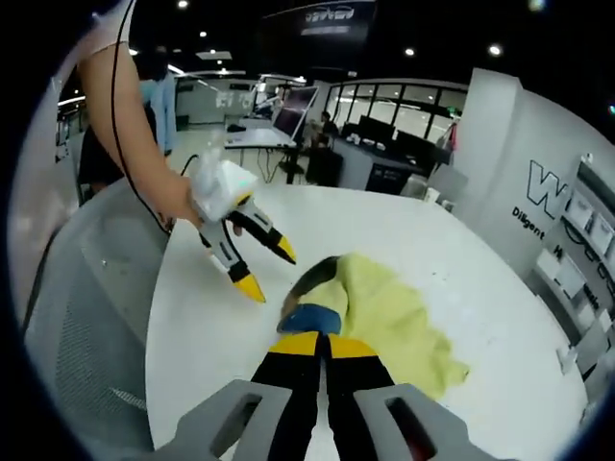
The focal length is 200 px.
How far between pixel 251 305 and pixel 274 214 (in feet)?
0.916

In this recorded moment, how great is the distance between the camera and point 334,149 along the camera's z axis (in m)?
2.713

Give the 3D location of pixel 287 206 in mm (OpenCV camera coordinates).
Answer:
(-87, -95, 561)

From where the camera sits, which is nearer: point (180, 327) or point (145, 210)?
point (180, 327)

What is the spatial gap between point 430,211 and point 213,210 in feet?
3.010

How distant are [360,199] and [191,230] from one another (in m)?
0.574

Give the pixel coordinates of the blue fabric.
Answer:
(312, 320)

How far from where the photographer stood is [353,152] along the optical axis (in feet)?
7.790

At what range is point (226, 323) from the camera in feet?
0.807

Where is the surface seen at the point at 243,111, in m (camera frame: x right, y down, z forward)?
(-2.233, -3.804, 4.861)

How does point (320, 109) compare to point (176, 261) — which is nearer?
point (176, 261)

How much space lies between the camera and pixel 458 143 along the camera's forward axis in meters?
1.934

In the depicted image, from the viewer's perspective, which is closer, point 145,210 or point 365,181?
point 145,210

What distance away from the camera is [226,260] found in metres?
0.248

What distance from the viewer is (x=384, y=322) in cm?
26.8

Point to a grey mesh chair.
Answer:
[87, 316]

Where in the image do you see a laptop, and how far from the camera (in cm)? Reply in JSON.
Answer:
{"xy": [287, 116], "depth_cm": 75.0}

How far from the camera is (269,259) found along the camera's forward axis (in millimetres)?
372

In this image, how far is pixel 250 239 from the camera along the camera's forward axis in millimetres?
407

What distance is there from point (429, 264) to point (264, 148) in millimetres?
656

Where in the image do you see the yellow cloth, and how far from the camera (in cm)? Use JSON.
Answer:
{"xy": [388, 311], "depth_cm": 27.8}
